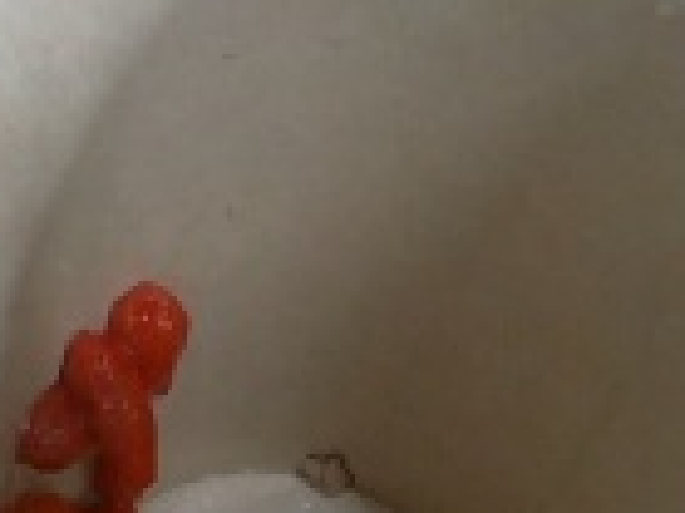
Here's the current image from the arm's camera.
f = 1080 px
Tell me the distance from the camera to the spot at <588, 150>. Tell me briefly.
Somewhere near 4.0in.

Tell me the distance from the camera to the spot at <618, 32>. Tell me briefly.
Somewhere near 3.7in.

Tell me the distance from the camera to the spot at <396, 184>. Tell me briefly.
Somewhere near 4.7in.

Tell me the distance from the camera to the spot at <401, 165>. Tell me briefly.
Somewhere near 4.6in.

